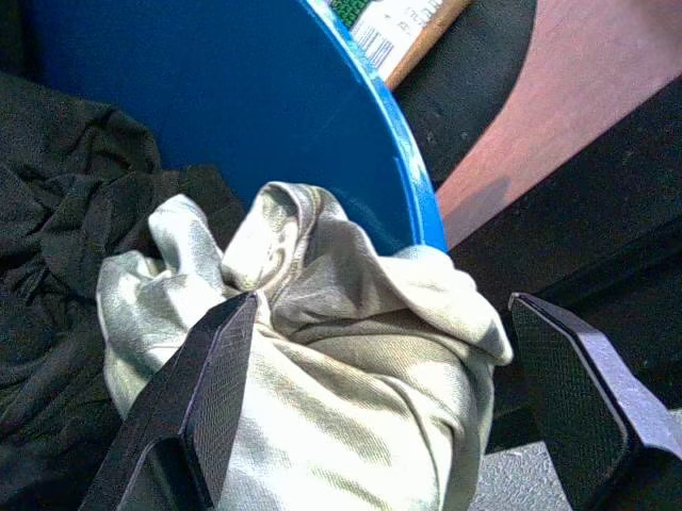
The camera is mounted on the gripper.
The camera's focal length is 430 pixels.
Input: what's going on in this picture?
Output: a gripper is reaching toward a crumpled pale cloth draped at the edge of a plastic tub, with dark fabric beside it.
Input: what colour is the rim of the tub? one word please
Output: blue
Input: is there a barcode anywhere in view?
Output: yes, on a label near the top
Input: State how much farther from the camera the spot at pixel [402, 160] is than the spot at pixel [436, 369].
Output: 6.9 centimetres behind.
